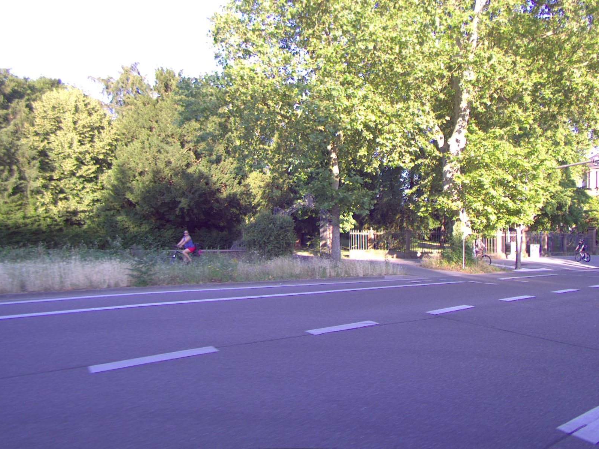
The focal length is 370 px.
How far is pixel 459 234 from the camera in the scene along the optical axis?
1997 centimetres

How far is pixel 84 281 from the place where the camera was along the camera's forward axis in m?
9.63

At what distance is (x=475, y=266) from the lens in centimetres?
1839

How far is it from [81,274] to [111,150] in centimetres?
2449

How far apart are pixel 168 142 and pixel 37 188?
31.5 feet

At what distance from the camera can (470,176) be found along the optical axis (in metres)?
17.9

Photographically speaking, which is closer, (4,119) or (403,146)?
(403,146)

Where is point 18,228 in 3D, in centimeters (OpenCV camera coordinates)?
(-1835, 26, 2407)

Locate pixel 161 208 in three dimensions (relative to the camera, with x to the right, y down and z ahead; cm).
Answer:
(-1050, -120, 2809)

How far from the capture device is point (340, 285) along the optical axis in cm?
1131

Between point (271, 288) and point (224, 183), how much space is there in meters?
20.6

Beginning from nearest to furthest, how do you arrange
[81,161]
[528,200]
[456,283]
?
1. [456,283]
2. [528,200]
3. [81,161]

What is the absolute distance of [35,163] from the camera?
81.5 ft

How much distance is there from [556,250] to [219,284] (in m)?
34.1

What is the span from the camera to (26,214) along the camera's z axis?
23.9m

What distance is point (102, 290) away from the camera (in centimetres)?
945

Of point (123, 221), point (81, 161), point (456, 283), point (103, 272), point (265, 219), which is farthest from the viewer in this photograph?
point (81, 161)

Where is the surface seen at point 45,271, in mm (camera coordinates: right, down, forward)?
(-6524, 1174, 9464)

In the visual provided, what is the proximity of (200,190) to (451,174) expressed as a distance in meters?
17.0

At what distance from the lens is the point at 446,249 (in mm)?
19855

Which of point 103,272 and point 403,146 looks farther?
point 403,146

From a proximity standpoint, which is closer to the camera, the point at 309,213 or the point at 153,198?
the point at 153,198

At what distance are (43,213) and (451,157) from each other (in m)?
26.0
